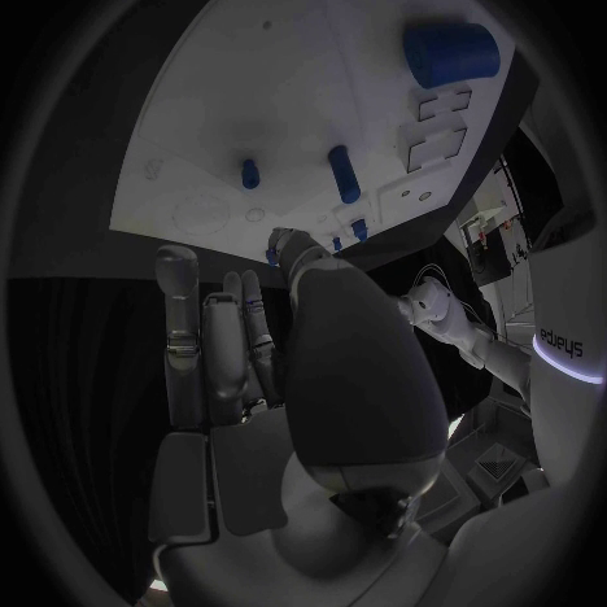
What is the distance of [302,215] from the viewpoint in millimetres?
216

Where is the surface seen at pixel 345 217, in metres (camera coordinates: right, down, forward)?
(0.064, -0.103, 0.244)

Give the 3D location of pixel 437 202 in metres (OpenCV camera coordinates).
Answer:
(0.260, -0.155, 0.256)

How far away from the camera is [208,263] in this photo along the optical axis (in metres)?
0.258

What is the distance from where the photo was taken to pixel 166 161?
83mm

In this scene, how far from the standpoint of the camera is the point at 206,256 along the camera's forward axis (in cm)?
23.6

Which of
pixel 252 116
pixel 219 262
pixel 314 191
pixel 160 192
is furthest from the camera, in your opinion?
pixel 219 262

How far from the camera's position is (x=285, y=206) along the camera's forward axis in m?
0.182

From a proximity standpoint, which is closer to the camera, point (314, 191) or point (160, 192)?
point (160, 192)

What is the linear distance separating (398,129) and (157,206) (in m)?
0.225

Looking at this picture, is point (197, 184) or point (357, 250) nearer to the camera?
point (197, 184)

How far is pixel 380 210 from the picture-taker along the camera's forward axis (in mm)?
247

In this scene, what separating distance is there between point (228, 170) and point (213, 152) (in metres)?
0.021

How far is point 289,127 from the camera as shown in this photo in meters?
0.093

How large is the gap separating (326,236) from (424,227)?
0.291 metres

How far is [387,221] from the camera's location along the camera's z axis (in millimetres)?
290

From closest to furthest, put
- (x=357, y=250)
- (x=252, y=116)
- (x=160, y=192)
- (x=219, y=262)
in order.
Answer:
(x=252, y=116) < (x=160, y=192) < (x=219, y=262) < (x=357, y=250)

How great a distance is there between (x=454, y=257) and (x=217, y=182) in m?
1.434

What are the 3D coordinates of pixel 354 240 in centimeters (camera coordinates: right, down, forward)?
(10.5, -10.3, 33.9)

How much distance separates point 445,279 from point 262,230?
126.8 cm

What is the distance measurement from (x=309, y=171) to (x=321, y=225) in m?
0.117

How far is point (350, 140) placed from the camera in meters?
0.112

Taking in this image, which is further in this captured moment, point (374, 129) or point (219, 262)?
point (219, 262)
